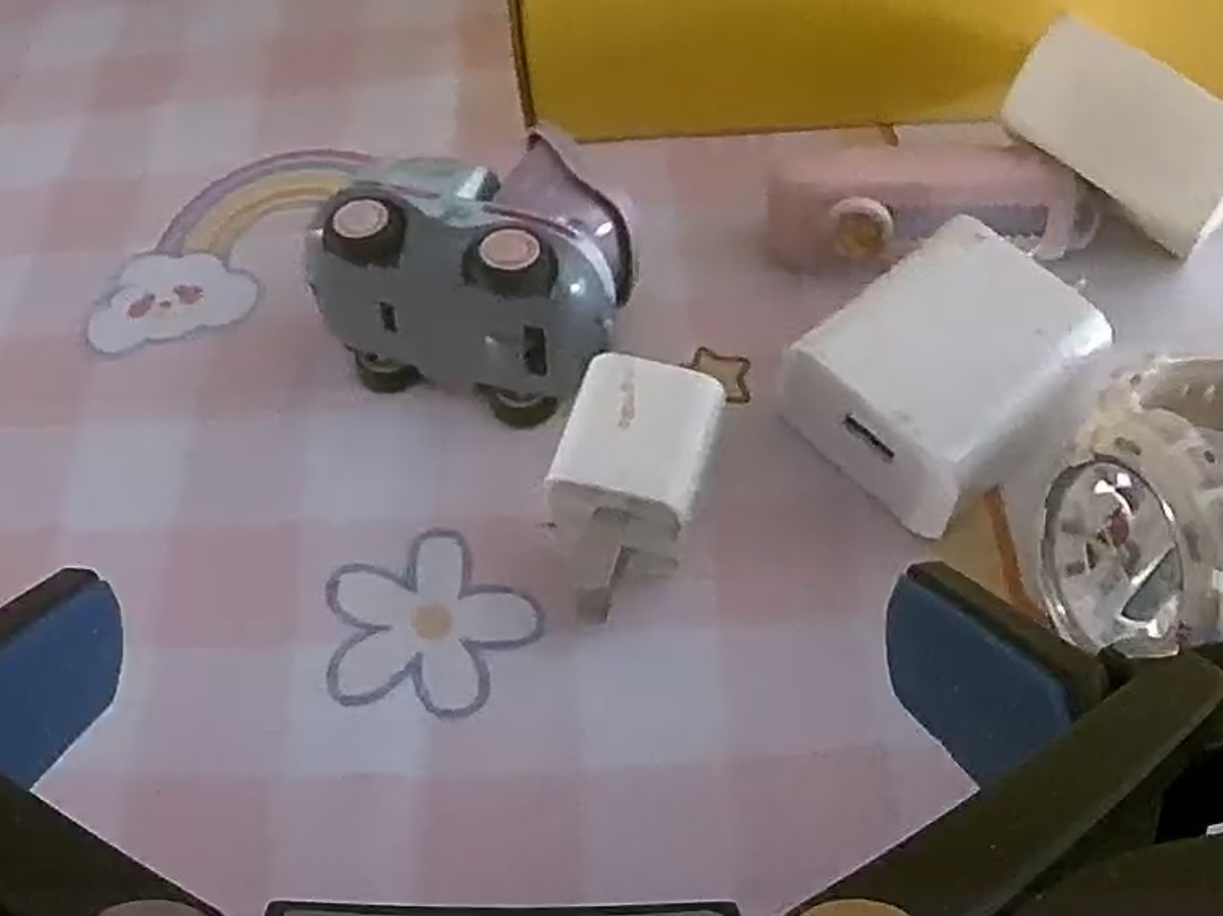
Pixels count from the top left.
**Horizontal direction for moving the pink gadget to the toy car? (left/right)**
Left

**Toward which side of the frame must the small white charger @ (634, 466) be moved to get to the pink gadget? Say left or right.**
Right

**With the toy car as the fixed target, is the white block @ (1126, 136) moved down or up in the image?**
Down

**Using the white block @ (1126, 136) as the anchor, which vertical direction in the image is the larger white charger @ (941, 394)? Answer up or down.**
Down

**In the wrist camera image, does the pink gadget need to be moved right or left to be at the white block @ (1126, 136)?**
Right

